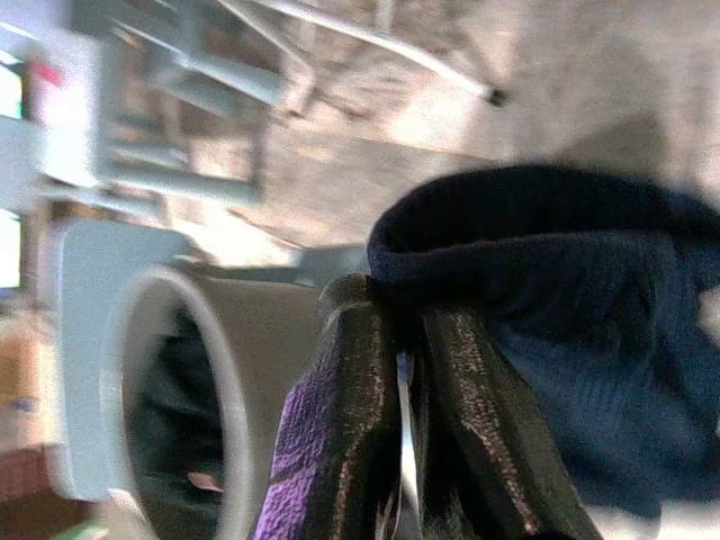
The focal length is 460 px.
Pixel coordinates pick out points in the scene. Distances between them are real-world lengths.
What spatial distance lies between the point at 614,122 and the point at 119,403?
2.856ft

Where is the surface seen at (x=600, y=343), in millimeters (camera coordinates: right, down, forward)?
(50, 15, 97)

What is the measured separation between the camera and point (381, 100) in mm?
1002

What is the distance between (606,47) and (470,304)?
0.894m

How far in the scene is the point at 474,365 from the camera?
0.065 meters

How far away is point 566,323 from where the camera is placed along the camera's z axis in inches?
3.63

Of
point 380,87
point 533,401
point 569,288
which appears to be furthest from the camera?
point 380,87

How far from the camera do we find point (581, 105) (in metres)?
0.790

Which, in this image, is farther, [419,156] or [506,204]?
[419,156]

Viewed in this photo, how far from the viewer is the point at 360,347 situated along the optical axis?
0.218ft

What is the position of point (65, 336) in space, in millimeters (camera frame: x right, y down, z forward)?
(-376, 81, 566)

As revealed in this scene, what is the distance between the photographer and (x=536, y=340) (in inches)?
3.58

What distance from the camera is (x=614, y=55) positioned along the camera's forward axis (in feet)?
2.518

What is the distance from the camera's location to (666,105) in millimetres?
717

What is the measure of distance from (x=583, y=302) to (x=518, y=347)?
17 mm

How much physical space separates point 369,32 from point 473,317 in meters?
0.846

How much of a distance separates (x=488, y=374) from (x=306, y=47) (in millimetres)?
1262

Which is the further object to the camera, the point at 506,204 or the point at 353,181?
the point at 353,181

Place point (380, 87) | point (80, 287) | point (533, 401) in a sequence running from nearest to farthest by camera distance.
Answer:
1. point (533, 401)
2. point (80, 287)
3. point (380, 87)

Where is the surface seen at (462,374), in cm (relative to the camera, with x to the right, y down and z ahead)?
(1.4, 1.4, 6.4)

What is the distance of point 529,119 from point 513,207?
81.1cm

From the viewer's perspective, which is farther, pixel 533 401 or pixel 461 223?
pixel 461 223

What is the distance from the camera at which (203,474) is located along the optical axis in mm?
461
